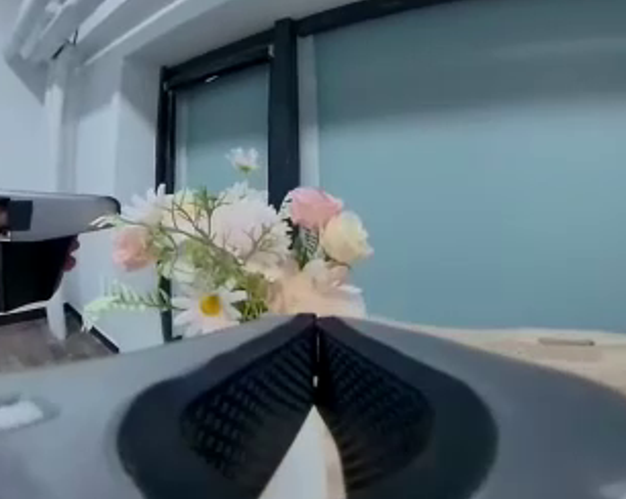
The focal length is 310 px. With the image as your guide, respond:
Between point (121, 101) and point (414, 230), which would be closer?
point (414, 230)

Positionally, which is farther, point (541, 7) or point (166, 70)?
point (166, 70)

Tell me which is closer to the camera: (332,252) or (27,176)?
(332,252)

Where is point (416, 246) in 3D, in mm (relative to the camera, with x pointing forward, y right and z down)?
(1099, 371, -3)

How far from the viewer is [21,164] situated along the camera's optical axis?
70.60 inches

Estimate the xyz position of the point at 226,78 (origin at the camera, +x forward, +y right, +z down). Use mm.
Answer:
(1406, -463, -875)

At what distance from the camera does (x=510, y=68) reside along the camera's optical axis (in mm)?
802

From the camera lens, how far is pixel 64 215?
0.547 feet

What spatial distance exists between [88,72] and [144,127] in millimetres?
807

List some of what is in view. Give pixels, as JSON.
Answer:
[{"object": "white vase", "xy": [287, 477]}, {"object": "flowers", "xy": [234, 244]}]

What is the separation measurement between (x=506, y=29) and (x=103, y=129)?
6.969 feet

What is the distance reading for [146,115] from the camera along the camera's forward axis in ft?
5.186

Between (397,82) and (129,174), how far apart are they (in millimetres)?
1520

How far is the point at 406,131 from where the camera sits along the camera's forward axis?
103.2 cm

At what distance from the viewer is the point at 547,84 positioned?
29.78 inches

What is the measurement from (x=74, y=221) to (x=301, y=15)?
1307 millimetres

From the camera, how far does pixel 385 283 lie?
118.7 centimetres

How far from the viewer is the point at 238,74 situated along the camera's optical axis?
1357mm
